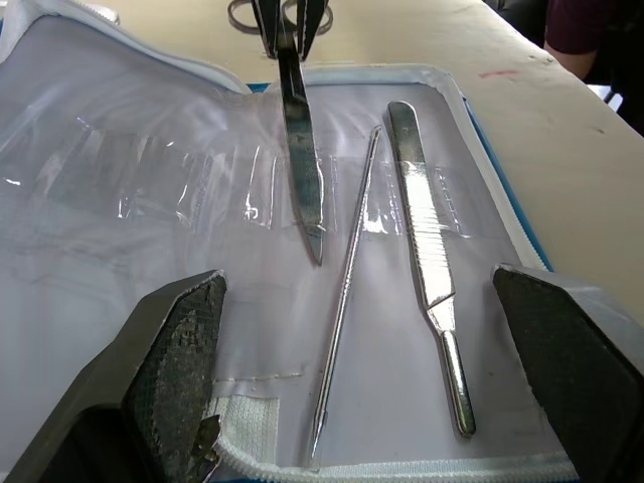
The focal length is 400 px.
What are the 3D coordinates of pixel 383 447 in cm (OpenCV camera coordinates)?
(1.2, 4.1, 7.7)

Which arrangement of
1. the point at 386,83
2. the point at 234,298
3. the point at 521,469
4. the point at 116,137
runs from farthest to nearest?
the point at 386,83, the point at 116,137, the point at 234,298, the point at 521,469

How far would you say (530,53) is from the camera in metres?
0.216

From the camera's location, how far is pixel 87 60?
0.151 metres

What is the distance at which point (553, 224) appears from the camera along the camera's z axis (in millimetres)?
118

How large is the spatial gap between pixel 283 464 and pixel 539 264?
0.082 m

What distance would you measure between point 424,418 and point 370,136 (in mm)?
101

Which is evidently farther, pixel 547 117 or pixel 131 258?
pixel 547 117

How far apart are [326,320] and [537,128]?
125mm

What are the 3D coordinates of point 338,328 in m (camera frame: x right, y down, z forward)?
(0.004, 0.021, 0.095)

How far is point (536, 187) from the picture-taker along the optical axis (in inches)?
5.14

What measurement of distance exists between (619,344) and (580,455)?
0.021 m

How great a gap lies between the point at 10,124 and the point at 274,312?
0.375ft

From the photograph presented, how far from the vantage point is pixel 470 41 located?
0.751 ft

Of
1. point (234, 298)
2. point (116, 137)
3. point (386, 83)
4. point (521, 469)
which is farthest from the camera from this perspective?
point (386, 83)

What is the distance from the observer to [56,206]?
0.385 ft

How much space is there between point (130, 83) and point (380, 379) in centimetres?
14.3

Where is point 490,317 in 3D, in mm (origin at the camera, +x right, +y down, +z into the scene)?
(41, 19, 97)

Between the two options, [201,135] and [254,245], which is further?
[201,135]

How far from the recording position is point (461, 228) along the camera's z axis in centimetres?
11.7

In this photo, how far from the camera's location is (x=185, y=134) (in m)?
0.145

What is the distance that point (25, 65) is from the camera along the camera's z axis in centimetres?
13.9

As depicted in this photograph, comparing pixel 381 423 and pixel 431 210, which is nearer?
pixel 381 423
